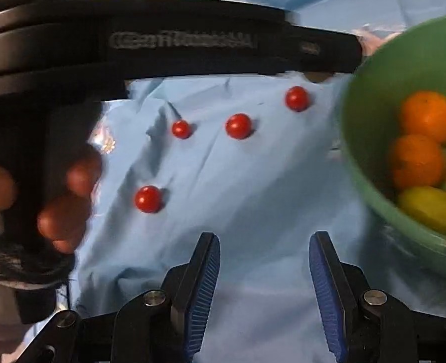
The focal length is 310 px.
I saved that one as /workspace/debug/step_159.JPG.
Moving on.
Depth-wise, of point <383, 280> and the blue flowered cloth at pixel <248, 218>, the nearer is point <383, 280>.
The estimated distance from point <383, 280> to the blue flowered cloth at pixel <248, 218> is 5.2 in.
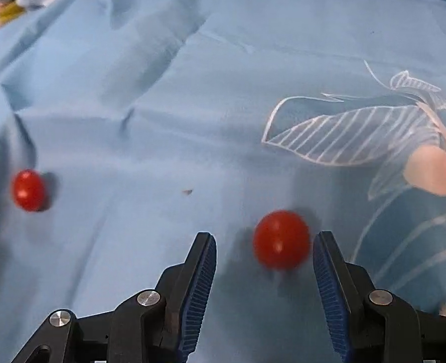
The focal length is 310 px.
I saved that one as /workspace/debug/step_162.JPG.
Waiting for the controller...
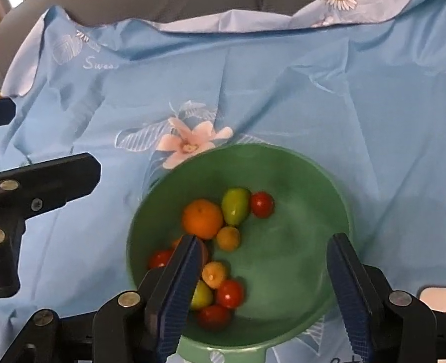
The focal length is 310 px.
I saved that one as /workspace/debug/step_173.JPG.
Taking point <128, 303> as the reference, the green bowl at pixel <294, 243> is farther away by 9.4 in.
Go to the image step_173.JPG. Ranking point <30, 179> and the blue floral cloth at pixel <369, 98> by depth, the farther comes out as the blue floral cloth at pixel <369, 98>.
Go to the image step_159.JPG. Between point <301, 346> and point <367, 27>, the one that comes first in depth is point <301, 346>.
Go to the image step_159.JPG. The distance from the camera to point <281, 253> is 8.4 in.
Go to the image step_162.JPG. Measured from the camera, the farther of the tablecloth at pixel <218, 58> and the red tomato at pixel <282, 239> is the tablecloth.
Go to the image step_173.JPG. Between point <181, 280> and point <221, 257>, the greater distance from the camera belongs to point <221, 257>.
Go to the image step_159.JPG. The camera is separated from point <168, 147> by 16.4 in.
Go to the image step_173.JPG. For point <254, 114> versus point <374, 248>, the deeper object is point <254, 114>.
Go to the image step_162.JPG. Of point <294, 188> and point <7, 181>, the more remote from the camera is point <7, 181>.
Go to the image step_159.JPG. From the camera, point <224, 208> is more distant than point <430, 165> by 5.1 in.
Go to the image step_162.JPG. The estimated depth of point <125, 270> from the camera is 6.2 in.
